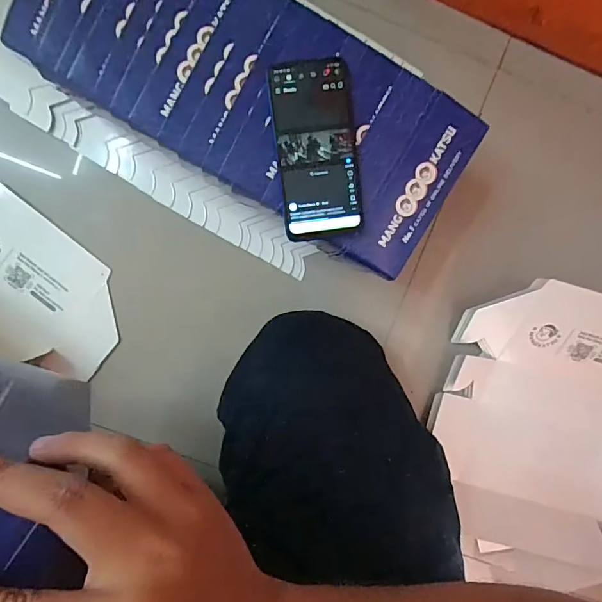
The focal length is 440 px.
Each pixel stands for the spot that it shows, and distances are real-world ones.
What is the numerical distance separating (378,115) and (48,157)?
38.7 cm

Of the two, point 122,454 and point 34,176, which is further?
point 34,176

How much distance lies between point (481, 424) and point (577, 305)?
0.190 m

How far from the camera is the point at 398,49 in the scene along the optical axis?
0.636 metres

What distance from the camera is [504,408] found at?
58.4 centimetres

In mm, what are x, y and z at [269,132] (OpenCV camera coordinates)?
(-30, -161, 423)

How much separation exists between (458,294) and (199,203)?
356 mm

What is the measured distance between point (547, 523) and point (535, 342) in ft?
0.795

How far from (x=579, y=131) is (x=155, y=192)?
565mm

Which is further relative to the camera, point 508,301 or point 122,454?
point 508,301

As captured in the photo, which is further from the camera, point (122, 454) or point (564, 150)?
point (564, 150)

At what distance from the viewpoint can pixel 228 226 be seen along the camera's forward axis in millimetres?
548

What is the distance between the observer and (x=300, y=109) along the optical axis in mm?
419

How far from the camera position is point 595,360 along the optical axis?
1.842 ft

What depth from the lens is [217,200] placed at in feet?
1.794

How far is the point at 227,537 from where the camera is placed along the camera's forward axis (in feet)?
0.693

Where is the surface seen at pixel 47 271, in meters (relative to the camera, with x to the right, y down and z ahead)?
(-0.313, -0.037, 0.545)

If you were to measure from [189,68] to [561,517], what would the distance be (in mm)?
696

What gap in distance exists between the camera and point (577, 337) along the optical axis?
0.549 meters

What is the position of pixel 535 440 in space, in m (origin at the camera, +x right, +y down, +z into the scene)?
(0.315, 0.188, 0.594)

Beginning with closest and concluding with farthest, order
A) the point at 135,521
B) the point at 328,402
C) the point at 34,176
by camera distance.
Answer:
the point at 135,521 < the point at 328,402 < the point at 34,176

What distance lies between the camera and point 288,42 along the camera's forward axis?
41.8 cm

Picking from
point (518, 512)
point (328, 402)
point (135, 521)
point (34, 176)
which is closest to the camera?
point (135, 521)
